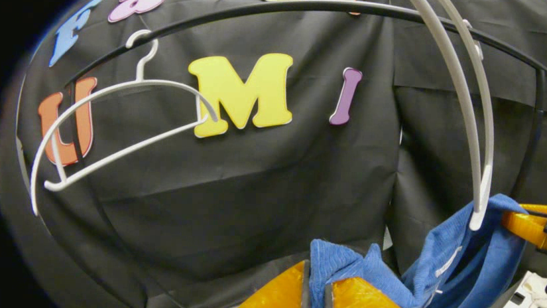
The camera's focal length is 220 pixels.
Seen from the camera, point (412, 178) lies further off than point (445, 74) by about 33 centimetres.
Seen from the camera, point (333, 233) lies further off than point (142, 133) by about 46 centimetres.
Seen from the camera, point (422, 126) lies further off than point (244, 107) by about 11 centimetres.
In this image, the depth of point (325, 175) is roughly 87 centimetres.
A string stretched from point (244, 107) to point (325, 175) would measure 47 centimetres.
